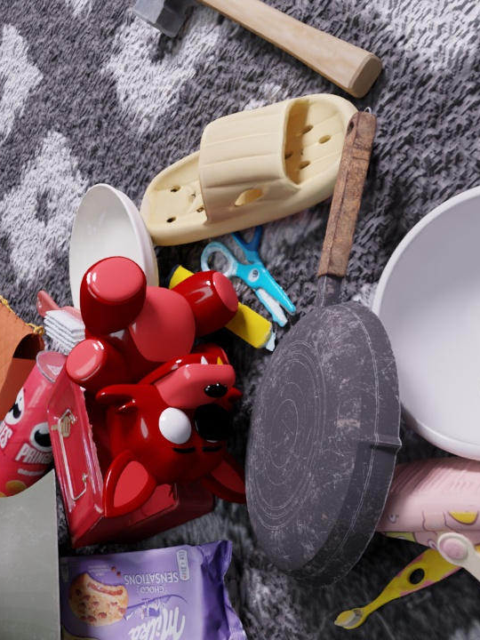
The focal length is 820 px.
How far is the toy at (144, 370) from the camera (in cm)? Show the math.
Edge pixels: (122, 256), (122, 516)
Actual span across the view ~ 21.2 cm
Apparent span = 516 - 256 = 260 px
Depth = focal length * actual span / apparent span = 820 * 21.2 / 260 = 66.9 cm
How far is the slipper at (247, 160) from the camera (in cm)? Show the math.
Edge pixels: (143, 197), (343, 143)
Actual span across the view ~ 18.5 cm
Apparent span = sqrt((343 - 143)**2 + (197 - 143)**2) = 207 px
Depth = focal length * actual span / apparent span = 820 * 18.5 / 207 = 73.3 cm
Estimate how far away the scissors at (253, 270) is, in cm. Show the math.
Edge pixels: (238, 232), (279, 325)
Actual span across the view ~ 9.0 cm
Apparent span = sqrt((279 - 238)**2 + (325 - 232)**2) = 102 px
Depth = focal length * actual span / apparent span = 820 * 9.0 / 102 = 72.4 cm
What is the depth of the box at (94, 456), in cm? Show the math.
Edge pixels: (56, 382), (212, 510)
Actual span across the view ~ 18.8 cm
Apparent span = sqrt((212 - 56)**2 + (510 - 382)**2) = 202 px
Depth = focal length * actual span / apparent span = 820 * 18.8 / 202 = 76.3 cm
